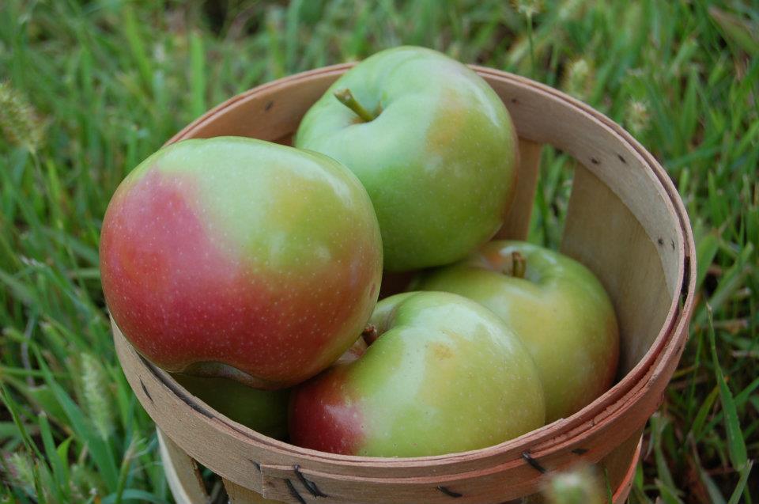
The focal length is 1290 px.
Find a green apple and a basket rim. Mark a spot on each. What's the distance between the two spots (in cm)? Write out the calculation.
Green apple: at (240, 260), depth ~ 36.0 cm
Basket rim: at (558, 426), depth ~ 34.8 cm
Offset across the image ~ 9.8 cm
Depth offset = 36.0 - 34.8 = 1.2 cm
Straight-line distance = sqrt(offset across the image**2 + depth offset**2) = sqrt(9.8**2 + 1.2**2) = 9.9 cm
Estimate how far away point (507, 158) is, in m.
0.439
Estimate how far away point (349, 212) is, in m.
0.376
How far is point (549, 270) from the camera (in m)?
0.459
